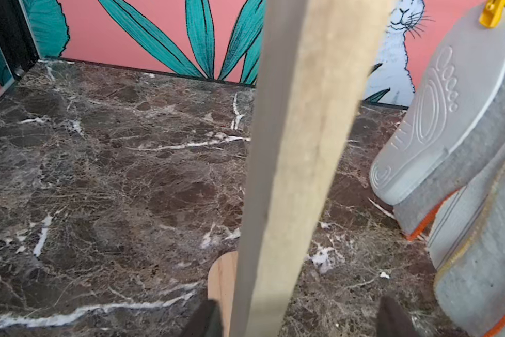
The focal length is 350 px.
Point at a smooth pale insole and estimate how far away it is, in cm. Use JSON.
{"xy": [464, 73], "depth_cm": 23.7}
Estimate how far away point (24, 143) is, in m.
0.389
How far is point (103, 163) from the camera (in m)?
0.388
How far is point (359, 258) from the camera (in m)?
0.358
